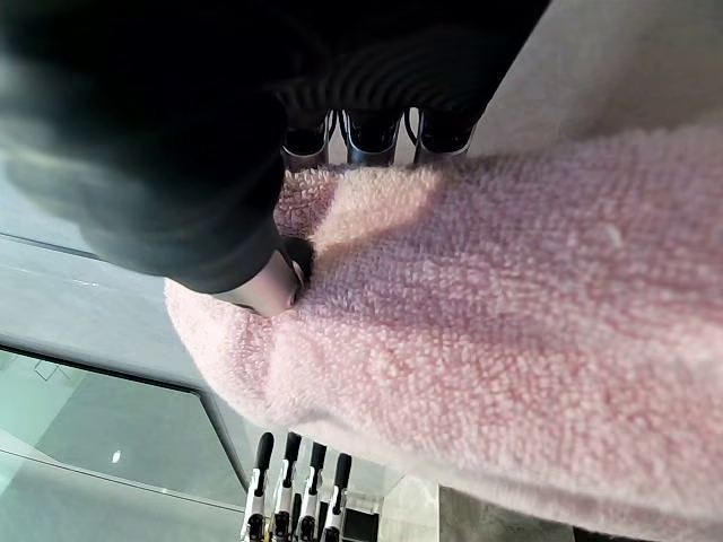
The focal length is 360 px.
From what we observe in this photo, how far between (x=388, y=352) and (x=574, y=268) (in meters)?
0.06

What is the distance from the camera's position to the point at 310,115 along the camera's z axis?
0.314 feet

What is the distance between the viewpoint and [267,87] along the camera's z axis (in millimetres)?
62

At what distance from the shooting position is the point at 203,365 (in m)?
0.12

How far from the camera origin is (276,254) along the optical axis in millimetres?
94

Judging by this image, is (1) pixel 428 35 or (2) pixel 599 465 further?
(2) pixel 599 465

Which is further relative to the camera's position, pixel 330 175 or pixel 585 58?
pixel 585 58

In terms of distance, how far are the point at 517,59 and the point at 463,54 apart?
110mm

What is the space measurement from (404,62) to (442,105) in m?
0.02

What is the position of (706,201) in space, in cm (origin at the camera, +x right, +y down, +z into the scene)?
(9.6, -2.2, 9.2)

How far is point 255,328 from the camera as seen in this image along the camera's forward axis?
0.339 ft

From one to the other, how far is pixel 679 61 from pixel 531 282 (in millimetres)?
130

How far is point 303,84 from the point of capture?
72 mm

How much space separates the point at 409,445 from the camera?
10.7 centimetres

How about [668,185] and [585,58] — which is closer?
[668,185]

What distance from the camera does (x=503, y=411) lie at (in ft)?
0.34

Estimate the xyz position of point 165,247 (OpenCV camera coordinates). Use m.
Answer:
(-0.036, -0.008, 0.073)
